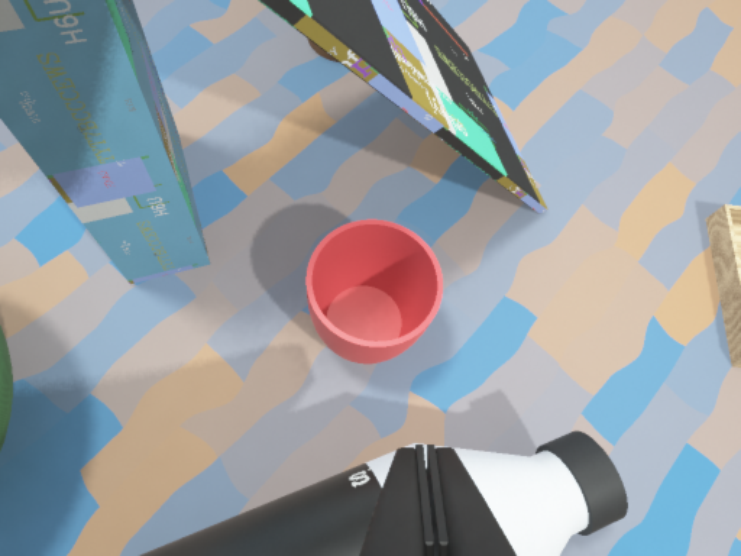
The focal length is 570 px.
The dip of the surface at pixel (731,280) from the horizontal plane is 89 degrees.
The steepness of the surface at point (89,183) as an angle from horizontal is 90 degrees.
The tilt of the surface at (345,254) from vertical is 5 degrees.
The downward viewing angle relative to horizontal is 67 degrees.
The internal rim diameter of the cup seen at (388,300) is 42 mm.
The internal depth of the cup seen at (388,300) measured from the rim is 44 mm.
